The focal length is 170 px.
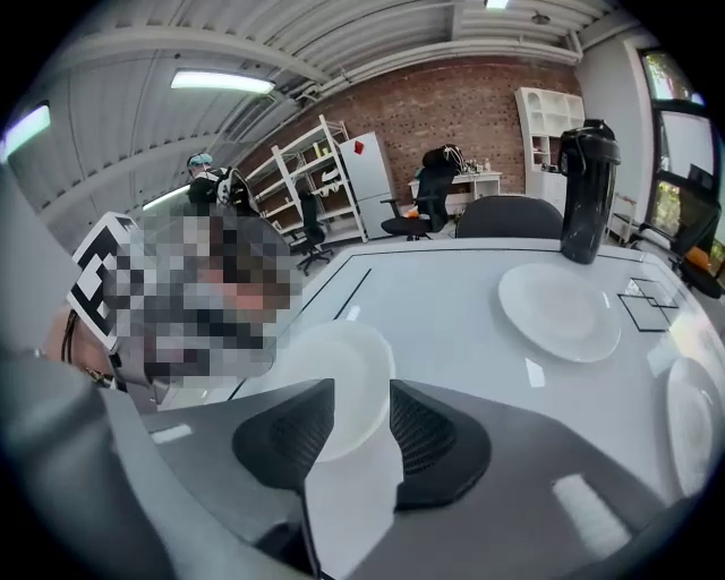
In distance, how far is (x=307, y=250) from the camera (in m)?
2.536

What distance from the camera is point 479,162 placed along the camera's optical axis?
6.185 feet

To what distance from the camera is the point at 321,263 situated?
8.766ft

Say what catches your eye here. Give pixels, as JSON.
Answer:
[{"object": "black bottle", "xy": [588, 192]}]

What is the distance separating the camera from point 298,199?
2589mm

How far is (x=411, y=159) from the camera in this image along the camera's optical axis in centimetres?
222.0

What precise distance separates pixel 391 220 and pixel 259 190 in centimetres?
340.6

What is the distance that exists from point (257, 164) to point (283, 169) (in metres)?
1.419

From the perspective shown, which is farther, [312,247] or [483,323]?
[312,247]

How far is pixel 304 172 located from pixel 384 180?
1.402m

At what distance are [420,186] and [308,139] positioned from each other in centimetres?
187.8

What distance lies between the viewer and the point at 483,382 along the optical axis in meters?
0.119

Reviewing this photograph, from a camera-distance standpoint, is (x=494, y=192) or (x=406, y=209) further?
(x=406, y=209)

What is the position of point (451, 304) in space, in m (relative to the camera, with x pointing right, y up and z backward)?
(0.108, -0.010, -0.197)

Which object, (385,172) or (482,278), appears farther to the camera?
(385,172)

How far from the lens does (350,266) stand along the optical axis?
360 mm

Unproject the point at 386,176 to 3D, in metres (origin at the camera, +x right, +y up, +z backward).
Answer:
(0.324, 1.635, -2.055)

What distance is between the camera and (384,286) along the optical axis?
269 millimetres
